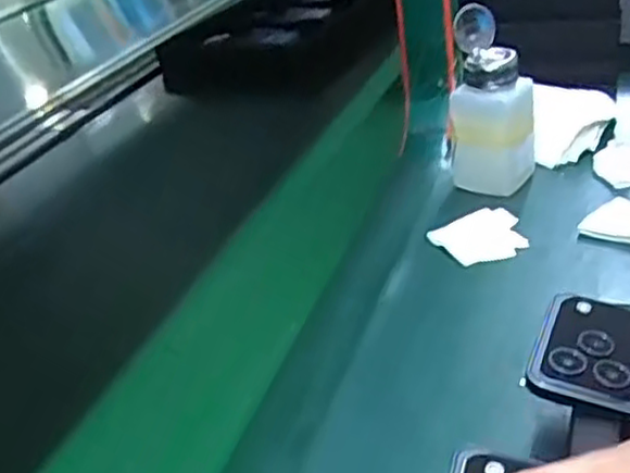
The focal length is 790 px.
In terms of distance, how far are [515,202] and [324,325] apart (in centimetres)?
17.3

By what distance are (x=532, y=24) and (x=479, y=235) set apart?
292 millimetres

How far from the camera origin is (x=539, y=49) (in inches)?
29.45

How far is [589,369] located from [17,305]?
6.551 ft

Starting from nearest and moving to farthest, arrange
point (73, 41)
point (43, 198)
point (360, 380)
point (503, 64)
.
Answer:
point (360, 380) → point (503, 64) → point (43, 198) → point (73, 41)

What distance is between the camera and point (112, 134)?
1931 millimetres

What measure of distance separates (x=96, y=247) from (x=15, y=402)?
452 mm

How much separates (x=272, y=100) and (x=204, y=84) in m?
0.089

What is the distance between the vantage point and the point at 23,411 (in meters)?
2.098

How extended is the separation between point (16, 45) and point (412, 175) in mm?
2266

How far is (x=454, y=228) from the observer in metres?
0.552

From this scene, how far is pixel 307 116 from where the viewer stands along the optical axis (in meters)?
1.099

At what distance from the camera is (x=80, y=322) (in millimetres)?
2219

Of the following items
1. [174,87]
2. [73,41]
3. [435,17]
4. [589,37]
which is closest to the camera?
[435,17]

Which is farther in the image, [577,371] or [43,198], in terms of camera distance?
[43,198]

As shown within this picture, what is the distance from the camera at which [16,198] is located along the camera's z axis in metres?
2.030

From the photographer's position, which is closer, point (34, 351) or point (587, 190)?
point (587, 190)

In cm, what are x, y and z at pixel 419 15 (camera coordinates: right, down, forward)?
(8.5, -17.6, 63.8)

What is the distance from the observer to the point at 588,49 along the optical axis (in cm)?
74.3

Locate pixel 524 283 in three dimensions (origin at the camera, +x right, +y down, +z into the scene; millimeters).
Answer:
(134, 30, 494)

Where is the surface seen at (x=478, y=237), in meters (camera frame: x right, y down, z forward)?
(0.114, 0.001, 0.541)

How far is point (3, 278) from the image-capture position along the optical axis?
6.871 feet

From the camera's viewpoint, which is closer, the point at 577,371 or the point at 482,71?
the point at 577,371
